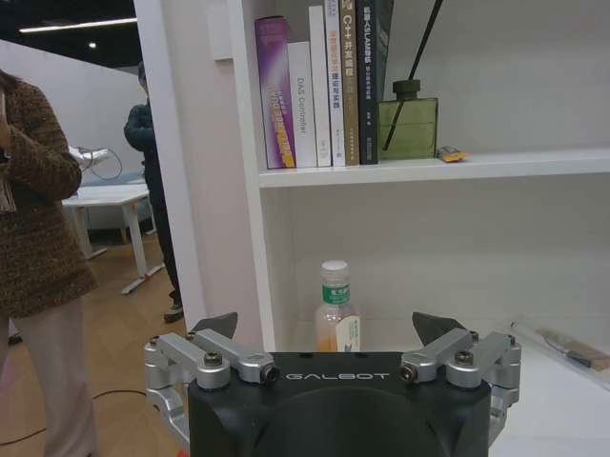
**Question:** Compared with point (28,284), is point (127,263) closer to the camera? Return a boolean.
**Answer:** False

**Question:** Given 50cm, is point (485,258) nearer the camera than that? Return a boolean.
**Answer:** False

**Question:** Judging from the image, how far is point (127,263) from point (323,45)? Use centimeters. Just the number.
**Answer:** 355.1

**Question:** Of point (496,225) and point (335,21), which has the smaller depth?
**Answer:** point (335,21)

